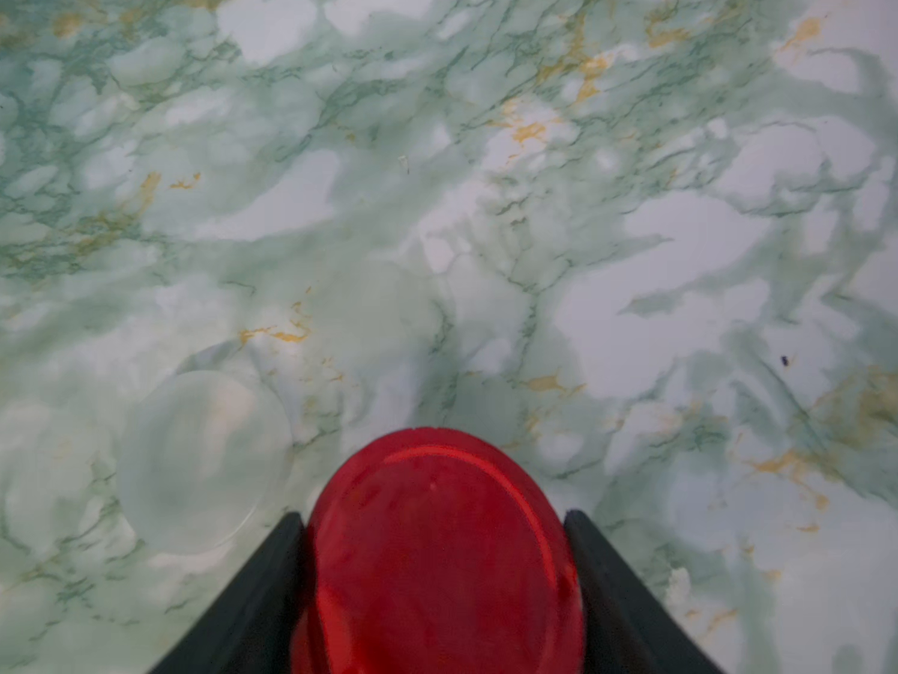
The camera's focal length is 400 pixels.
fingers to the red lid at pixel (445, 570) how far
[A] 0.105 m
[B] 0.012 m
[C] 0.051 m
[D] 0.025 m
[D] 0.025 m

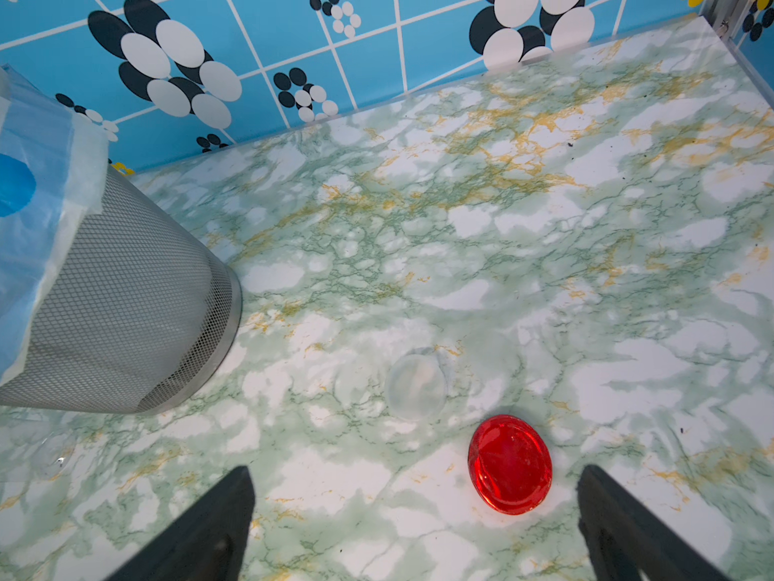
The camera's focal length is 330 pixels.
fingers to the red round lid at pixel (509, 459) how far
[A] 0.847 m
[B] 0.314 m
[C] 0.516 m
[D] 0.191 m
[D] 0.191 m

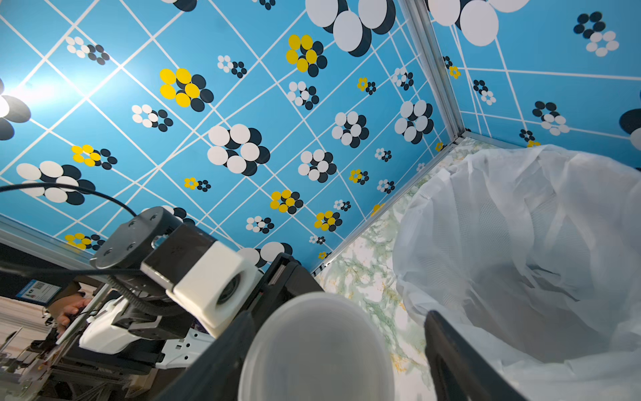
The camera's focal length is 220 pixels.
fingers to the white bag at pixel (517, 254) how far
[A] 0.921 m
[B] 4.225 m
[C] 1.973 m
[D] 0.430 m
[D] 0.430 m

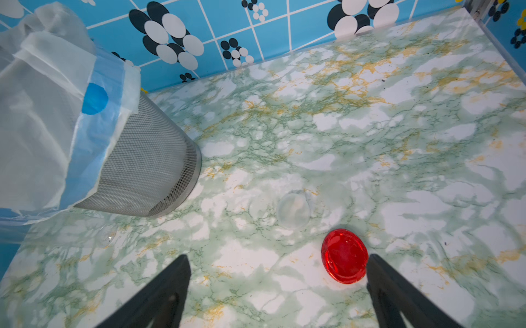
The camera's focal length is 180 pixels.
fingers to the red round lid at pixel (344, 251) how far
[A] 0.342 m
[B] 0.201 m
[B] 0.201 m

